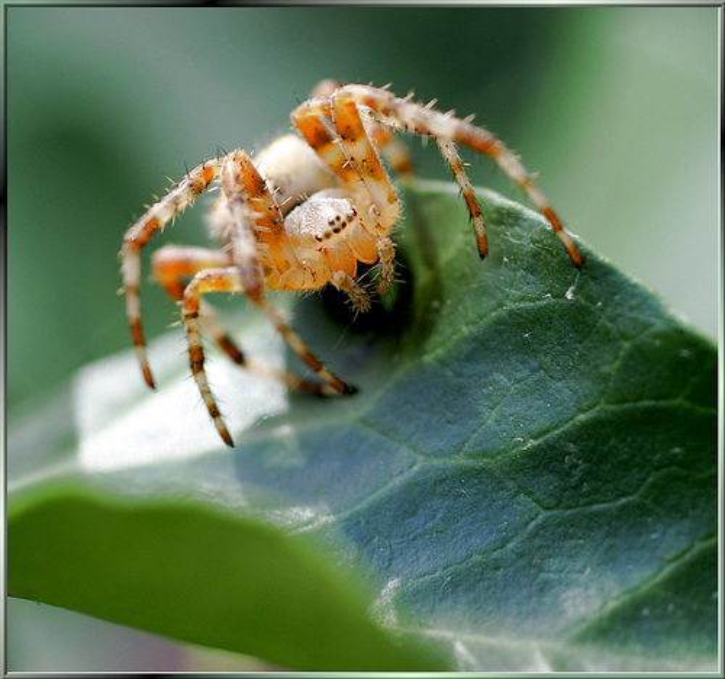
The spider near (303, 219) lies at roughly 45 millimetres from the camera.
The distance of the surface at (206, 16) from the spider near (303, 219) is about 15 millimetres.
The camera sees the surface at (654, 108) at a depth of 49 millimetres.
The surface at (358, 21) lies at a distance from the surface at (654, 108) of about 14 millimetres.
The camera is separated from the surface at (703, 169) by 45 millimetres.
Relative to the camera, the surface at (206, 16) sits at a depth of 55 millimetres.
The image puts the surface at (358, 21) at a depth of 54 millimetres.
